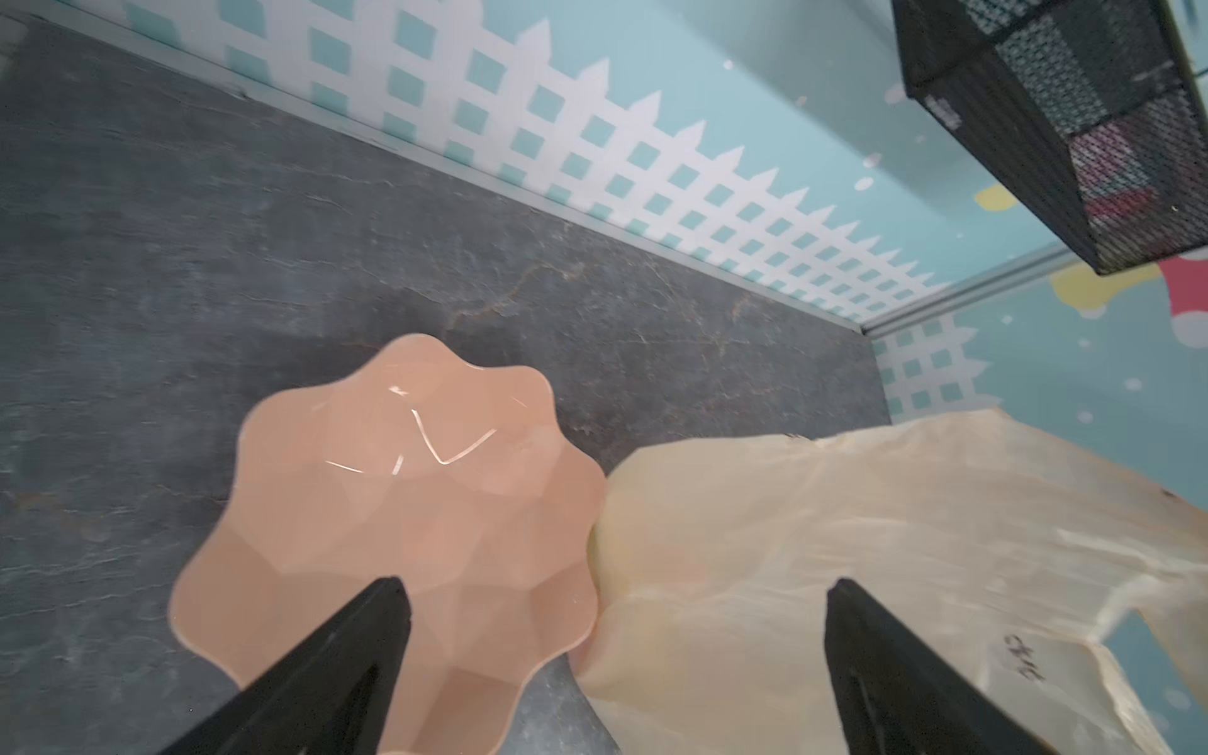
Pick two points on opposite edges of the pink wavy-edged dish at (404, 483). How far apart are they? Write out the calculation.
True size ≈ 24.8 cm
Edges: (235, 467), (594, 619)
Size in pixels = √((594 − 235)² + (619 − 467)²) = 390 px
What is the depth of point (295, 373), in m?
0.32
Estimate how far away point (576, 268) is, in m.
0.49
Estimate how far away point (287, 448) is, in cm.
26.9
